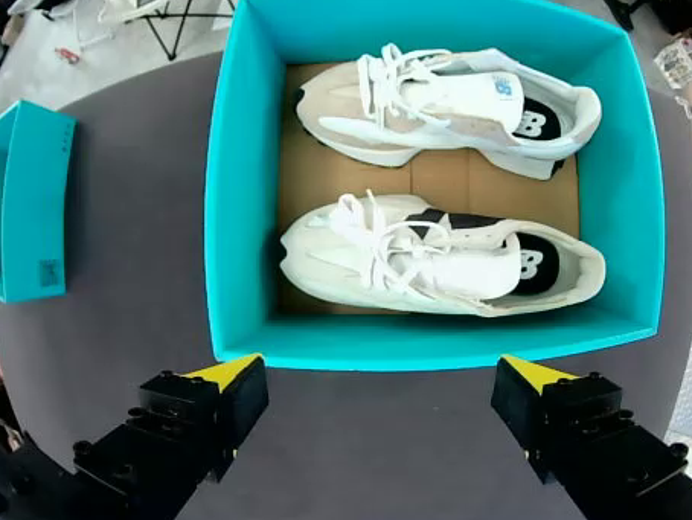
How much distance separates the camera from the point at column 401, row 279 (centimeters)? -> 24.3 cm
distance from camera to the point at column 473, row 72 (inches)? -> 9.2 in
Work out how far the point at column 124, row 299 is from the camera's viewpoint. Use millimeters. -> 378 mm
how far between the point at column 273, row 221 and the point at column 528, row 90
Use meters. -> 0.295 m
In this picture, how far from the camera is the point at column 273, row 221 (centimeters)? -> 32.6 cm
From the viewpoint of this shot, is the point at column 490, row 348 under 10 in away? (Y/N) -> Y
